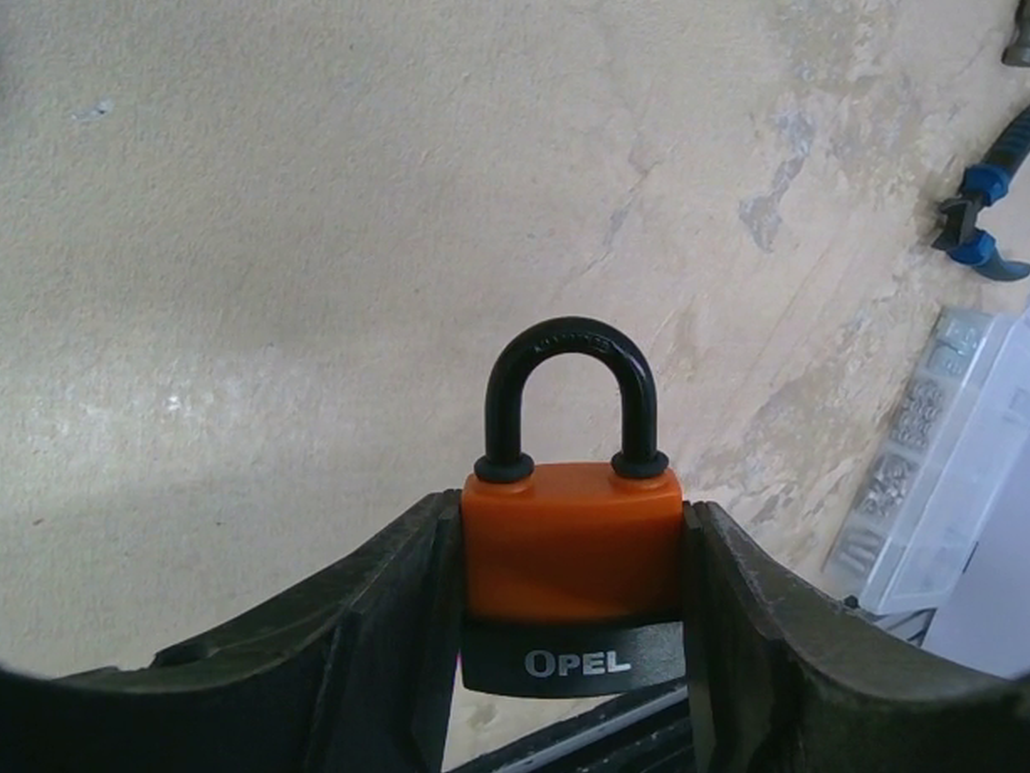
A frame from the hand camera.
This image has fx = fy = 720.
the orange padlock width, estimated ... 39mm
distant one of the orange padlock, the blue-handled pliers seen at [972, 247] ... The blue-handled pliers
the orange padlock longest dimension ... 70mm
